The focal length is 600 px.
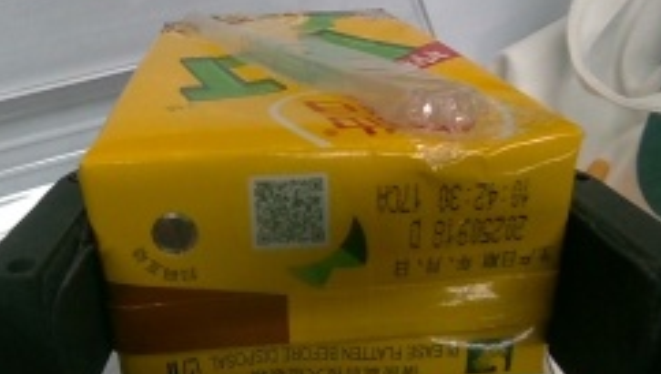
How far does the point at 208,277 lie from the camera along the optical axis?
0.077 metres

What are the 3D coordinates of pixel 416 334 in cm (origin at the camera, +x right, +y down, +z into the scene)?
(1.2, 2.0, 8.5)

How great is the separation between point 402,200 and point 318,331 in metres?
0.022

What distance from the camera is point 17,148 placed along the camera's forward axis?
0.207 metres

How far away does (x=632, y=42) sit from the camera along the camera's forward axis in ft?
0.917

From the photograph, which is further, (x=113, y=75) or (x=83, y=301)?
(x=113, y=75)

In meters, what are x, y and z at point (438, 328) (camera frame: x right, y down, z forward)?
(0.015, 0.020, 0.085)

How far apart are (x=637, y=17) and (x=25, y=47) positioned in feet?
0.858

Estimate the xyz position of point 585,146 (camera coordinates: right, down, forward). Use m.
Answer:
(0.107, -0.018, 0.262)

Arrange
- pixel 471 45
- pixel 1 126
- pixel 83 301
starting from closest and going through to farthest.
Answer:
pixel 83 301 → pixel 1 126 → pixel 471 45

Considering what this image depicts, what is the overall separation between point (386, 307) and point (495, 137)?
2.7cm

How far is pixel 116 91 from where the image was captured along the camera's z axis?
22.2cm

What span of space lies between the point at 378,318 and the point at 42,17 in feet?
0.648

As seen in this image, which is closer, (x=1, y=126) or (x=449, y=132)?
(x=449, y=132)

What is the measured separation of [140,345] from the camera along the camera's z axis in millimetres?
80

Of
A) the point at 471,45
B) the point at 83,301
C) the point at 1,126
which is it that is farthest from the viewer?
the point at 471,45

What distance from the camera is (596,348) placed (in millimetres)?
82

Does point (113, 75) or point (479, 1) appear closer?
point (113, 75)

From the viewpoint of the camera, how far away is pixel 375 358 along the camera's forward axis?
85mm

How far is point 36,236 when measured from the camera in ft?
0.232

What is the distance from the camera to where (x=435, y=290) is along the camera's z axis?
0.082 m

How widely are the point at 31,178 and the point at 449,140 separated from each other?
7.12 inches

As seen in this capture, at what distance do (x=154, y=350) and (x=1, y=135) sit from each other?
0.164 m
